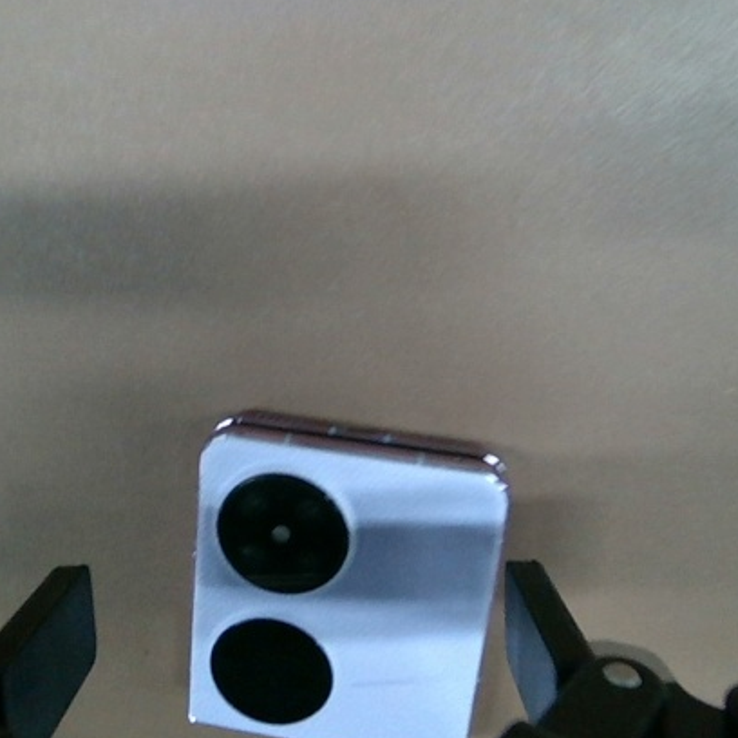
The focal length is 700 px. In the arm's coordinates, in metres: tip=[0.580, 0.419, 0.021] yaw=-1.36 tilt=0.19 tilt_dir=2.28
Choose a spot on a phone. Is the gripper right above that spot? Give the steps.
Phone: at (346, 599)
Spot straight below the gripper: (303, 567)
Offset right in the image ≈ 0.010 m
Offset up in the image ≈ -0.008 m
Image right, in the arm's axes = (cos(yaw), sin(yaw)) = (cos(-1.36), sin(-1.36)) = (0.209, -0.978)
Image up, in the arm's axes = (-sin(yaw), cos(yaw)) = (0.978, 0.209)
Move = offset right × image right + offset up × image up = 0.010 × (0.209, -0.978) + (-0.008) × (0.978, 0.209) = (-0.006, -0.011) m
Target = tip + move = (0.580, 0.419) + (-0.006, -0.011) = (0.574, 0.408) m
Length of the move = √((-0.006)² + (-0.011)²) = 0.013 m
Lined up (within 0.02 m)? 0.013 < 0.02, so yes
